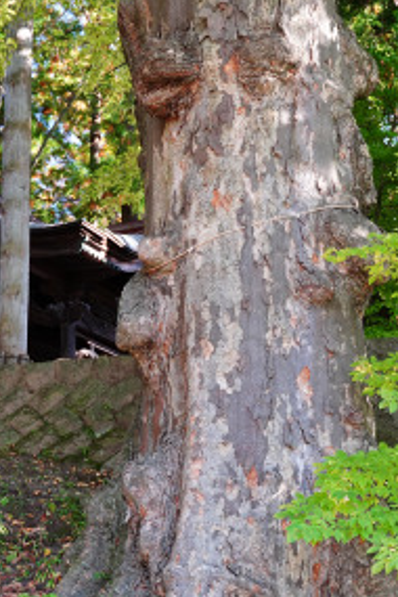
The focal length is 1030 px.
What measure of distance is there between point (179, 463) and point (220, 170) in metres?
1.42

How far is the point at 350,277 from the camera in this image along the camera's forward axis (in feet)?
16.2

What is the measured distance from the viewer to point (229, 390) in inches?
183

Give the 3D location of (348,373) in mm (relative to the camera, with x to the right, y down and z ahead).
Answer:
(705, 358, 4838)

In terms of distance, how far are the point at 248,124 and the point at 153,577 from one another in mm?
2202

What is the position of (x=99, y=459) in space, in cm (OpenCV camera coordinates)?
(-78, 126, 794)

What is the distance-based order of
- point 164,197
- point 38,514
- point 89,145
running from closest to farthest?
point 164,197 < point 38,514 < point 89,145

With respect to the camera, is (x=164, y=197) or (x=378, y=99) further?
(x=378, y=99)

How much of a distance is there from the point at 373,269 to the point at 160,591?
1739mm

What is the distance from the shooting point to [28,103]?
499 inches

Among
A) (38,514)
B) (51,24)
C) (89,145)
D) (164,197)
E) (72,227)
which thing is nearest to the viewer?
(164,197)

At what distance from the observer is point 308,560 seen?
449 centimetres

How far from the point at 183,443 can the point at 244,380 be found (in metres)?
0.40

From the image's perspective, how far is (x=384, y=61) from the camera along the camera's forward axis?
788 cm

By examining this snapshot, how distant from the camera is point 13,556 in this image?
6132 millimetres

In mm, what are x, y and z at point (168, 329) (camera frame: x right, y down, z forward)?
(-147, 154, 4940)

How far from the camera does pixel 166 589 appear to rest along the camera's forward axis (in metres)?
4.47

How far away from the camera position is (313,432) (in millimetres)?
4623

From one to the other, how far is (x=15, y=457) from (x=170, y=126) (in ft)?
12.7

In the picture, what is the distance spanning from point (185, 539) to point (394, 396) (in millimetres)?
1141

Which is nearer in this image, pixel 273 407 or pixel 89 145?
pixel 273 407

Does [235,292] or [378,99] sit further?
[378,99]

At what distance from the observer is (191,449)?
462 cm
